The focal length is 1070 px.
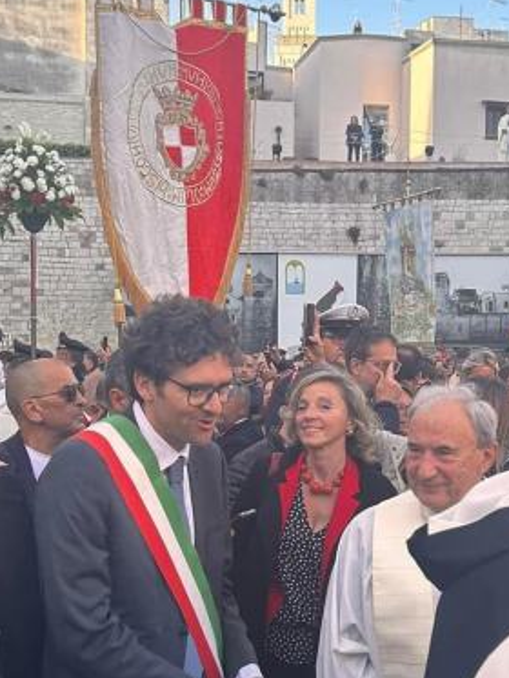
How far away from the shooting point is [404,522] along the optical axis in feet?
10.6

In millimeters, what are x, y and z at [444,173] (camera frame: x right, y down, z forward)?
(4490, -3871, 25770)

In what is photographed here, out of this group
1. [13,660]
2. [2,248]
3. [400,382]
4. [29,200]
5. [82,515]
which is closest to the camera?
[82,515]

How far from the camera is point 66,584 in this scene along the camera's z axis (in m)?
2.76

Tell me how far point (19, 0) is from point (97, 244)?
42.1 feet

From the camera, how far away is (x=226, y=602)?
3.40 metres

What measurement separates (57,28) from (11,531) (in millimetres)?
32917

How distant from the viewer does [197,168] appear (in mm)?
6111

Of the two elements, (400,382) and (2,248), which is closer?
(400,382)

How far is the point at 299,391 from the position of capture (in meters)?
4.08

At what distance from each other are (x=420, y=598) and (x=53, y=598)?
3.47 feet

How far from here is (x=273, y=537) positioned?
3961 mm

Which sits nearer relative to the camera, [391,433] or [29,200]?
[391,433]

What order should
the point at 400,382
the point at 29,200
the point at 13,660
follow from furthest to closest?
the point at 29,200 → the point at 400,382 → the point at 13,660

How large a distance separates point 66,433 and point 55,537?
1.37 m

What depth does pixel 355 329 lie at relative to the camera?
6.93m

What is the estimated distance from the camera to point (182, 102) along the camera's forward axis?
6.08 metres

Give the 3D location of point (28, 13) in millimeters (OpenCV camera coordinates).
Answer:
(-6954, -9923, 34076)

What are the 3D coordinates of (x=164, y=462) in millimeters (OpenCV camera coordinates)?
(-261, 359, 3079)

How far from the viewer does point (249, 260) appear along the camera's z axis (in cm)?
2372

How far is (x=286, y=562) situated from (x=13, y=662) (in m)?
1.04

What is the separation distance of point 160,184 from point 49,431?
2270 millimetres

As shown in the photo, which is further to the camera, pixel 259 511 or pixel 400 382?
pixel 400 382
